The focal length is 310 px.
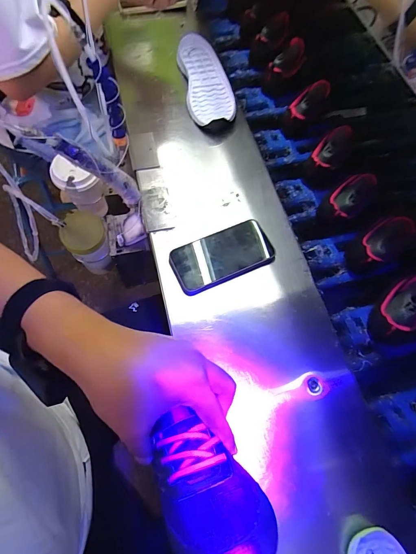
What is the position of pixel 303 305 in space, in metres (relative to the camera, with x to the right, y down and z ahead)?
(0.158, 0.047, 0.512)

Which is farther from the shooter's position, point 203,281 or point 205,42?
point 205,42

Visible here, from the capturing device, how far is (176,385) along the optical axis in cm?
24.0

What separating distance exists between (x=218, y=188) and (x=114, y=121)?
223 mm

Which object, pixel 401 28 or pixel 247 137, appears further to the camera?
pixel 401 28

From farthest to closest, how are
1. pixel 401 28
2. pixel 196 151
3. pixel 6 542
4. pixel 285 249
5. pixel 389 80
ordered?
pixel 389 80
pixel 401 28
pixel 196 151
pixel 285 249
pixel 6 542

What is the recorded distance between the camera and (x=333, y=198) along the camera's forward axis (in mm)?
566

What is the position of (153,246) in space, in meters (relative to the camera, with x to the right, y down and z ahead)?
(-0.094, -0.053, 0.534)

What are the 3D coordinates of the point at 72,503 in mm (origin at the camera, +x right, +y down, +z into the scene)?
(-147, 246, 336)

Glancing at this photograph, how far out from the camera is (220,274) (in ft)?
1.603

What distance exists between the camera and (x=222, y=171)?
0.583m

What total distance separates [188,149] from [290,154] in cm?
23.3

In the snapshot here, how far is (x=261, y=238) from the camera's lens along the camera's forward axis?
1.692ft

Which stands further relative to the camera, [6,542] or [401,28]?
[401,28]

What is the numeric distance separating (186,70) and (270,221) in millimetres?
416

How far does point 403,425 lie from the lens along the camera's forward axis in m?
0.457

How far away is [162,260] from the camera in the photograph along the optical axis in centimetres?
54.6

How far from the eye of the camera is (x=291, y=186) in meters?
0.628

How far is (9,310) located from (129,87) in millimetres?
689

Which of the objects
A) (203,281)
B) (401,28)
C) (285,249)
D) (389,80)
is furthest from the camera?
(389,80)

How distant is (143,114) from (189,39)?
0.733 ft

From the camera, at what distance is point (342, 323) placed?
1.699 feet

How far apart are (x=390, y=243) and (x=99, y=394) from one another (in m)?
0.477
